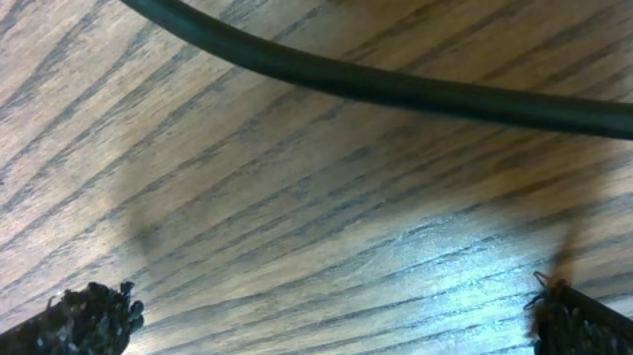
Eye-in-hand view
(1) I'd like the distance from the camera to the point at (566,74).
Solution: Around 7.5 centimetres
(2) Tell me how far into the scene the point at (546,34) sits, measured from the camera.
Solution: Around 7.3 centimetres
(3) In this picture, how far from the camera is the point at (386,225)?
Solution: Around 9.8 centimetres
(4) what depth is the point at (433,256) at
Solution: Around 9.9 centimetres
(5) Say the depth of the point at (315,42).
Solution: Around 8.3 centimetres
